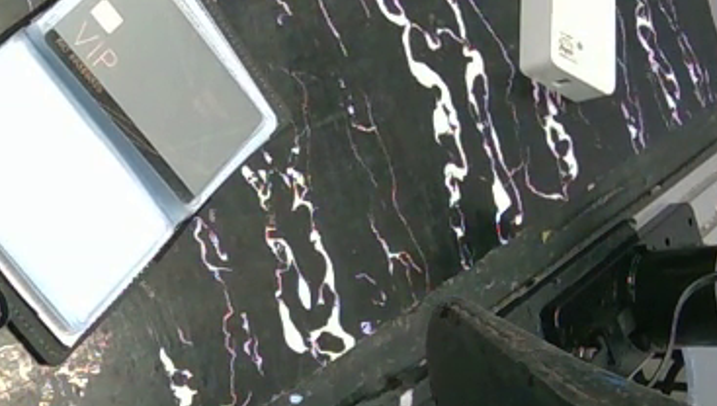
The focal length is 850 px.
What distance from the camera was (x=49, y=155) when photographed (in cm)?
28.8

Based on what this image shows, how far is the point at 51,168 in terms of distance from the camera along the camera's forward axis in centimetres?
28.8

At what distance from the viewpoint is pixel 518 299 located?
0.510 m

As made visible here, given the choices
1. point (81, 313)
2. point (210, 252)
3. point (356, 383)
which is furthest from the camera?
point (356, 383)

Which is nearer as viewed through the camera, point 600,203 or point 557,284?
point 557,284

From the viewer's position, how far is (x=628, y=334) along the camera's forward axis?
22.31 inches

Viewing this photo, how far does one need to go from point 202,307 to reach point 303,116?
108 millimetres

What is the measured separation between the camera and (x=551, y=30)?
53.1cm

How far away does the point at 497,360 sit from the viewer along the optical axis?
0.125 metres

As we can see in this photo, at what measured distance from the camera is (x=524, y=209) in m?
0.521

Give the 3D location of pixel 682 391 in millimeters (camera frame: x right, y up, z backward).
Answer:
(216, -129, -629)

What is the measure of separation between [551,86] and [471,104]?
0.263 ft

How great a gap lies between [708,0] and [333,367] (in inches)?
21.15

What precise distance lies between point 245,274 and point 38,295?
0.338 ft

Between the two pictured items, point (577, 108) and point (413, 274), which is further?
point (577, 108)

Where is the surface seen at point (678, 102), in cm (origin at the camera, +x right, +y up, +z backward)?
(23.3, 7.5, -69.0)

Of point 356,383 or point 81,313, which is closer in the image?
point 81,313

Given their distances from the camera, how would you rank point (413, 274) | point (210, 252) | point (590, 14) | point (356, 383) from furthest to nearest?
point (590, 14) > point (413, 274) > point (356, 383) > point (210, 252)

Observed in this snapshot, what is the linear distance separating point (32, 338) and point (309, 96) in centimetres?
18.0

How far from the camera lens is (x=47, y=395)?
288 millimetres

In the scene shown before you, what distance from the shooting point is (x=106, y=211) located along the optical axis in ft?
0.989

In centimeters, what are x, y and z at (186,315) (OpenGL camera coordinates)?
(-7.0, -4.6, -33.6)

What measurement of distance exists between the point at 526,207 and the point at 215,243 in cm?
23.2
